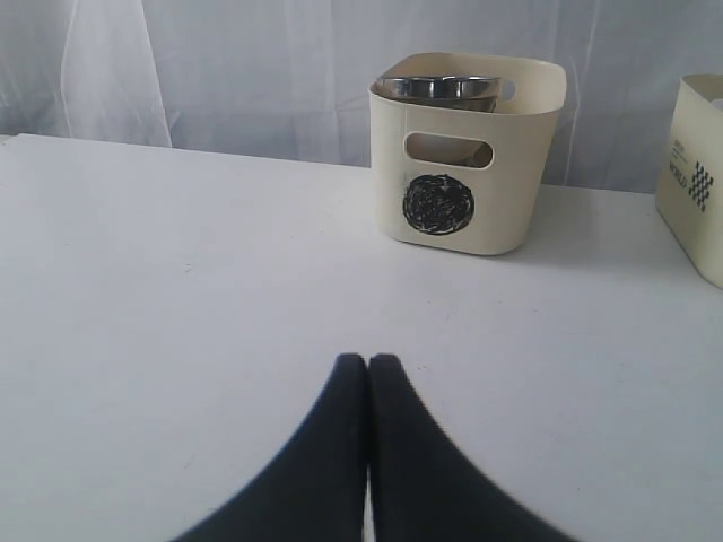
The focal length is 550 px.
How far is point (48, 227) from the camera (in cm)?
62.5
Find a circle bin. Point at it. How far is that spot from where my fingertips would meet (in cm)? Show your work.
Where the fingertips would meet: pixel (367, 394), depth ≈ 12.0 cm
Circle bin: pixel (463, 171), depth ≈ 55.0 cm
Ahead = object depth - fingertip depth = 55.0 - 12.0 = 43.0 cm
Right of the fingertips ≈ 10.2 cm
Down from the fingertips ≈ -10.6 cm
Total distance = sqrt(ahead^2 + right^2 + down^2) = sqrt(43.0^2 + 10.2^2 + (-10.6)^2) = 45.4 cm
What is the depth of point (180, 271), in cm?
54.8
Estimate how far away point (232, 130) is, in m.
0.90
